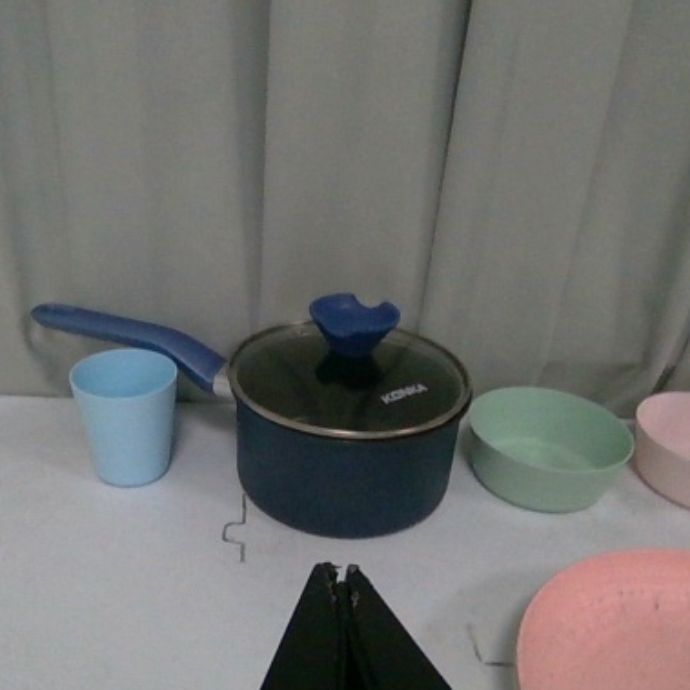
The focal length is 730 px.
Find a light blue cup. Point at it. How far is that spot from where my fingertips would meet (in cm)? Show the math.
Where the fingertips would meet: at (319, 569), depth ≈ 10.2 cm
Light blue cup: at (137, 452), depth ≈ 53.1 cm
Ahead = object depth - fingertip depth = 53.1 - 10.2 = 42.9 cm
Right of the fingertips ≈ -9.5 cm
Down from the fingertips ≈ 0.5 cm
Total distance = √(ahead² + right² + down²) = √(42.9² + (-9.5)² + 0.5²) = 43.9 cm
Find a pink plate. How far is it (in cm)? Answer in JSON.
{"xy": [679, 670], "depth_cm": 40.1}
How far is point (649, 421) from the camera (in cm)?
58.6
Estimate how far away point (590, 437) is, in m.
0.58
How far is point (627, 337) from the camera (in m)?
0.60
